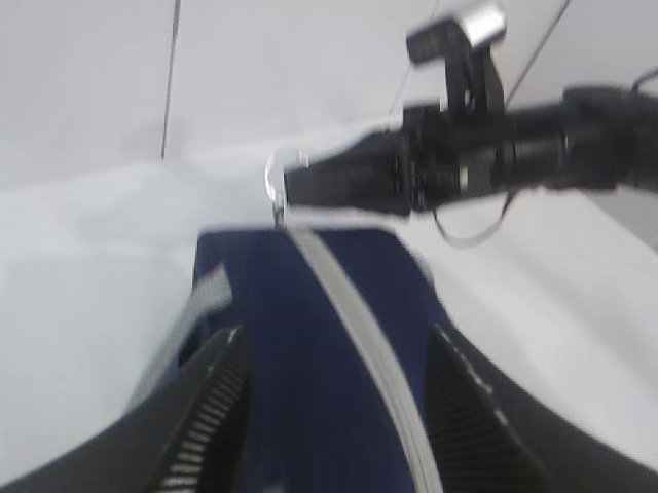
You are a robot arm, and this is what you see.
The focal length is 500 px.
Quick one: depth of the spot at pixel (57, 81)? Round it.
approximately 0.47 metres

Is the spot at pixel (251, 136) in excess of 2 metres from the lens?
no

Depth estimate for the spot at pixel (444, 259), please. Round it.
approximately 0.62 metres

